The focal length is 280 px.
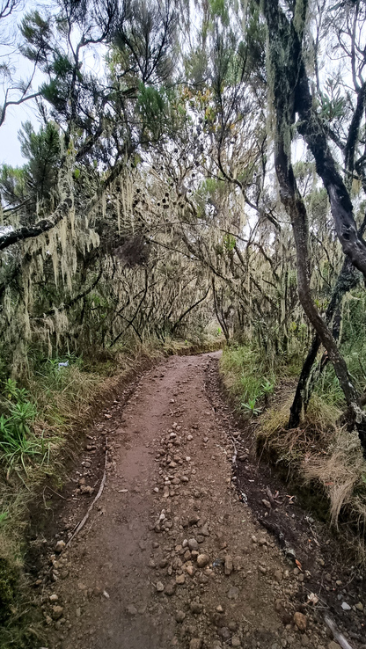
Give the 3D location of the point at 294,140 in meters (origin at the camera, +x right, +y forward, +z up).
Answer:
(1.03, 2.65, 1.69)

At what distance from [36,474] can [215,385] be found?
3356 millimetres

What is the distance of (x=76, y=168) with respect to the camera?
4366mm

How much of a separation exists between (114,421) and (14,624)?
8.08ft

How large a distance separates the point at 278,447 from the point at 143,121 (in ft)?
15.1

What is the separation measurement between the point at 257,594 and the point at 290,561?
36 cm

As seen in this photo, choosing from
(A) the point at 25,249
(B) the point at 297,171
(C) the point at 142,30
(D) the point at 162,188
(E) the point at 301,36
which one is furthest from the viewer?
(D) the point at 162,188

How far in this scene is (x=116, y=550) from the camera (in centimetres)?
210

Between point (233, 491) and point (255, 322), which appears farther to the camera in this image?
point (255, 322)

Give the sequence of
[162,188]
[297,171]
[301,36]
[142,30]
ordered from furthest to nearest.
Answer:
[162,188], [297,171], [142,30], [301,36]

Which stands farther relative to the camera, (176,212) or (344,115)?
(176,212)

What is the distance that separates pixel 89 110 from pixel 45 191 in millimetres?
1328

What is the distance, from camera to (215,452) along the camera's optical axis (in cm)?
321

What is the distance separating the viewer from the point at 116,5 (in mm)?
3869

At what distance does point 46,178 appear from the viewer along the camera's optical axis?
13.8ft

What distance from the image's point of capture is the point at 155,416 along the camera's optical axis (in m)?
4.19

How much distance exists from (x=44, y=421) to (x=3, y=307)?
144 centimetres

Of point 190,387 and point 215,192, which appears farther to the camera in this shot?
point 215,192

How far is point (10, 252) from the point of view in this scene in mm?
3983

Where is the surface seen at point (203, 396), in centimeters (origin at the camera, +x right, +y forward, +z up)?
(36, 481, -126)

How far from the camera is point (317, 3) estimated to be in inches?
94.7

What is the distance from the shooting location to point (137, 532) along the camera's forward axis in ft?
7.38

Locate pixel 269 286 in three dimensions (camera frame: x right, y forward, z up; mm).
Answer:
(1597, 5178, 687)
